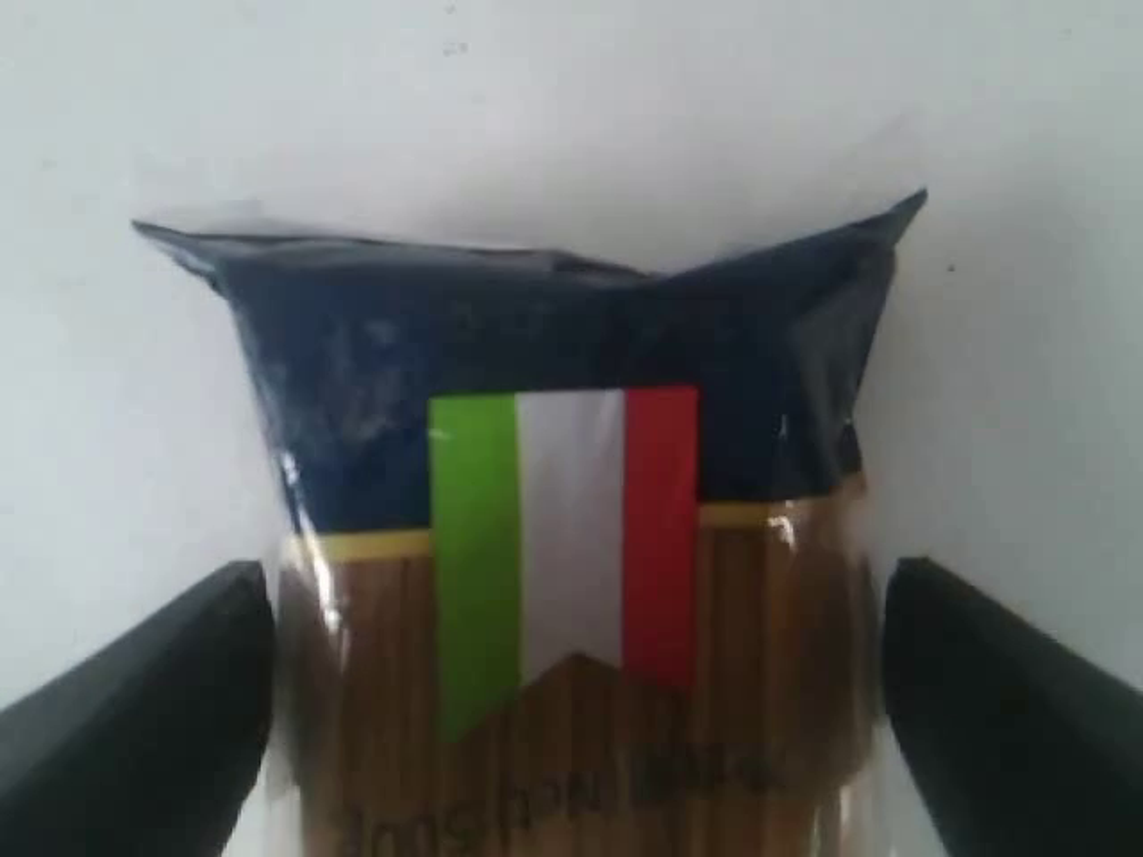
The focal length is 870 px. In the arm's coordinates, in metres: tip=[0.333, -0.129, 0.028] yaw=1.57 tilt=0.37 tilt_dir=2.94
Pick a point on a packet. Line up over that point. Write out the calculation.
Packet: pixel (572, 538)
Spot straight below the gripper: (583, 620)
Error right in the image ≈ -0.004 m
Error up in the image ≈ 0.016 m
Image right, in the arm's axes = (cos(yaw), sin(yaw)) = (cos(1.57), sin(1.57)) = (0.001, 1.000)
Image up, in the arm's axes = (-sin(yaw), cos(yaw)) = (-1.000, 0.001)
Move = error right × image right + error up × image up = -0.004 × (0.001, 1.000) + 0.016 × (-1.000, 0.001) = (-0.016, -0.004) m
Goal = tip + move = (0.333, -0.129) + (-0.016, -0.004) = (0.317, -0.133) m
Distance to move = √((-0.016)² + (-0.004)²) = 0.016 m
Already lined up (within 0.02 m)? 0.016 < 0.02, so yes
